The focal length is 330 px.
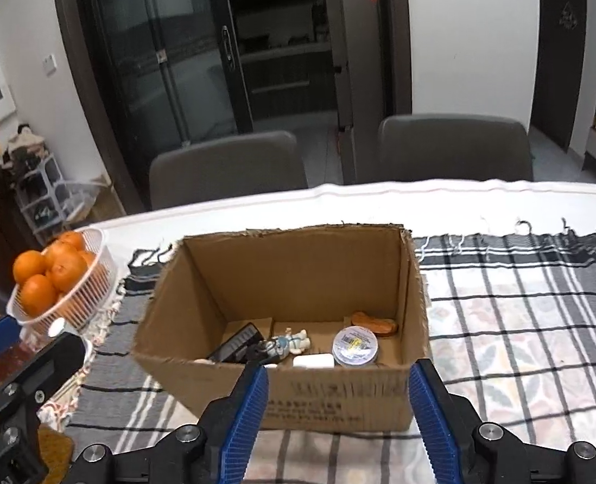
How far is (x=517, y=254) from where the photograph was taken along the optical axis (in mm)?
441

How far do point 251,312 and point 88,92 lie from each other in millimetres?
1655

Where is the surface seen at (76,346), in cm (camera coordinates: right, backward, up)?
(-10.2, -12.2, -4.3)

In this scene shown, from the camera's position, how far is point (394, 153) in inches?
26.78

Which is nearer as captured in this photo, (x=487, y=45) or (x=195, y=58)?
(x=487, y=45)

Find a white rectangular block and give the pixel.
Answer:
[312,362]

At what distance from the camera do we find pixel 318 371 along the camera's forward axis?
0.20m

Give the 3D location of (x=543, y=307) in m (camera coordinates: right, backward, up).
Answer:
(0.329, -0.356, -0.081)

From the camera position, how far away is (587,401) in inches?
9.47

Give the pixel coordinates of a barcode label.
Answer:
(354, 345)

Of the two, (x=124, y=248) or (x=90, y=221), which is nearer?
(x=124, y=248)

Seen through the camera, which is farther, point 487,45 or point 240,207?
point 487,45

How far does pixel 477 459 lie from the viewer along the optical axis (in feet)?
0.20

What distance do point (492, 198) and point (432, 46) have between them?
0.93m

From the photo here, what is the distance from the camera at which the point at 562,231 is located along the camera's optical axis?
462 mm

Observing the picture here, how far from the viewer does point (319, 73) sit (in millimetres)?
3037

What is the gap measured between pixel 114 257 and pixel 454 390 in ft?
2.18

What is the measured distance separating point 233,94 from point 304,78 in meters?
1.93

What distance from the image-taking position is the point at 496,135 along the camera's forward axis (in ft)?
2.07
